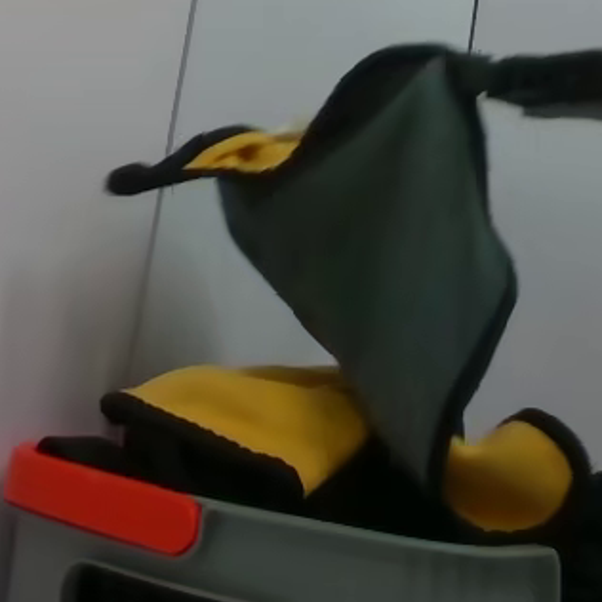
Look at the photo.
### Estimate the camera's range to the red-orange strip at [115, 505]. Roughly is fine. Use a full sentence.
The z-distance from the camera to the red-orange strip at [115, 505] is 49cm.

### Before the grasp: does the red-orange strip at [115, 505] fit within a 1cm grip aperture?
No

